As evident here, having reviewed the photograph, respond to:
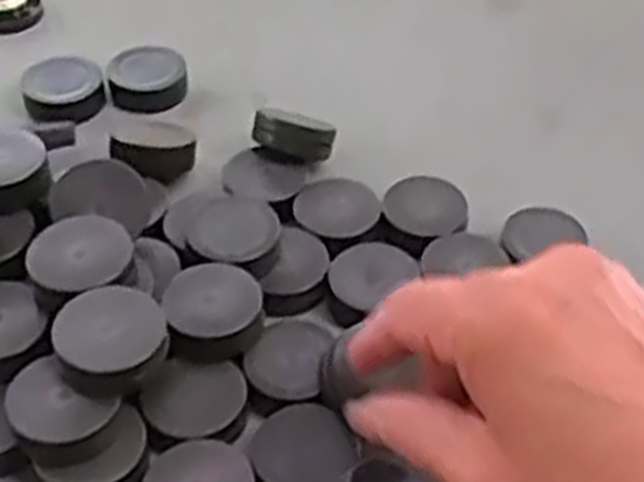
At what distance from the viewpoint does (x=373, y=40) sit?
505mm

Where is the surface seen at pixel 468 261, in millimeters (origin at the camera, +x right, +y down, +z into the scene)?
(55, 8, 387)

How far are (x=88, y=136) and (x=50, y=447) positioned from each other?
0.486 ft

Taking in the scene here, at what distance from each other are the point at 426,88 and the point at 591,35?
0.100 meters

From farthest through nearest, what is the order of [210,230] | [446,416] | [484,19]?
[484,19], [210,230], [446,416]

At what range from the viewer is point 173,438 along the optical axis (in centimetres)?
33.3

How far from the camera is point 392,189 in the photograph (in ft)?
1.334

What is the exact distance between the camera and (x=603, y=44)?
507mm

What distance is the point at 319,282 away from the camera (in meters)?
0.379

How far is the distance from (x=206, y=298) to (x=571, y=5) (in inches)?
11.12

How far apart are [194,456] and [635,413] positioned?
145 mm

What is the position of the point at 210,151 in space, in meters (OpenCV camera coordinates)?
(-0.045, -0.037, 0.434)

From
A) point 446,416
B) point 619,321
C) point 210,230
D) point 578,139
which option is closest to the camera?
point 619,321

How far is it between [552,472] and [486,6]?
338mm

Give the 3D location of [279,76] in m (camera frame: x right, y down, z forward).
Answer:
(-0.019, -0.075, 0.480)

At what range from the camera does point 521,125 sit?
0.464 metres

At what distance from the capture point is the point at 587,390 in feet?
0.785

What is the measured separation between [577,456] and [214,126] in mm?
256

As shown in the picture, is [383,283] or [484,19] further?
[484,19]

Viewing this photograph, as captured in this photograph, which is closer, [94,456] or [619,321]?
[619,321]

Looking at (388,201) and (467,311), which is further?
(388,201)

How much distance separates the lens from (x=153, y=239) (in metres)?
0.387

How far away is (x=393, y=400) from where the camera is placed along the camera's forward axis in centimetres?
29.5
